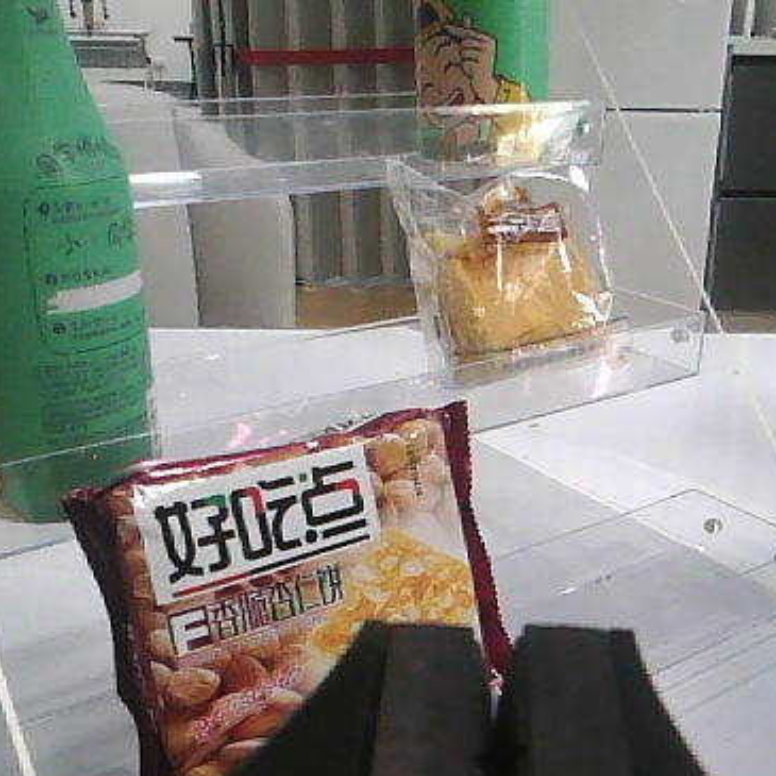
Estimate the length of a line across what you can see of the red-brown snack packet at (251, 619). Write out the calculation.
Real size ~ 13.9 cm
Edge pixels: (115, 654), (488, 560)
Apparent size = sqrt((488 - 115)**2 + (654 - 560)**2) = 385 px
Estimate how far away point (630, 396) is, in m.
0.782
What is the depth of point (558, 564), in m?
0.541
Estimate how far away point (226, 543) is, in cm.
33.1
